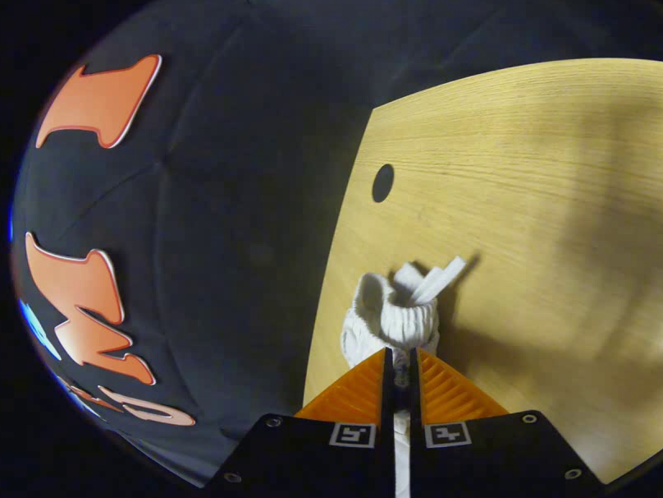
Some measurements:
farther from camera (the surface at (217, 209) vs the elastic waist at (395, 316)): surface at (217, 209)
further back: the surface at (507, 417) or the surface at (505, 76): surface at (505, 76)
estimated 3D distance, the surface at (507, 417) to the flat drawstring at (439, 278) (m): 0.13
camera depth of the surface at (179, 313) (m): 0.40
sensor-to-flat drawstring at (439, 278) distance (m): 0.18
the surface at (343, 260) depth value (m): 0.42
